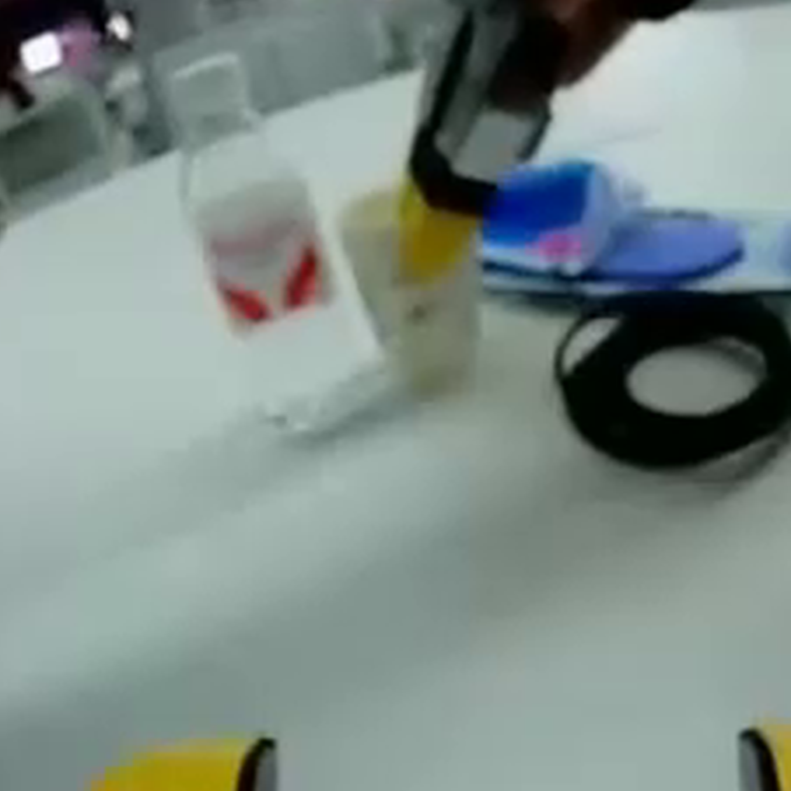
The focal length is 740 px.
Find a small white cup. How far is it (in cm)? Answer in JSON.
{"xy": [425, 323], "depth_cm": 34.2}
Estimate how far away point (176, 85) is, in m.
0.261
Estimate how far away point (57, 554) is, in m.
0.311
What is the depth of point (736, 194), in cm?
49.2
